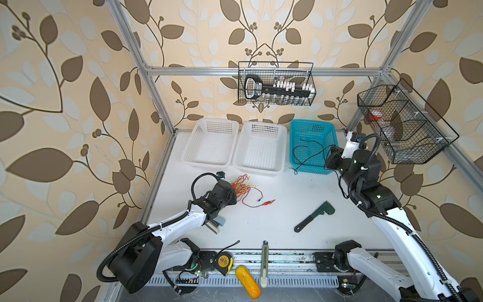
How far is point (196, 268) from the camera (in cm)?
73.2
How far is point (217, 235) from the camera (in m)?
0.823
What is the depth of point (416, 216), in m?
0.764
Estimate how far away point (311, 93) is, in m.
0.845
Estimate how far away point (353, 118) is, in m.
1.165
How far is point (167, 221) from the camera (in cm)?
50.6
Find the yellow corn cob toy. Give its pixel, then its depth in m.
(247, 280), 0.681 m
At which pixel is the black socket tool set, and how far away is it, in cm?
(254, 88), 85.5 cm
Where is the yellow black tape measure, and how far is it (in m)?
(223, 261), 0.724 m
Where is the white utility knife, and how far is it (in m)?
(265, 248), 0.779 m
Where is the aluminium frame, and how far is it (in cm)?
(402, 91), 79.1 cm
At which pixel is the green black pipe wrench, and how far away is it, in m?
(326, 206), 0.884 m
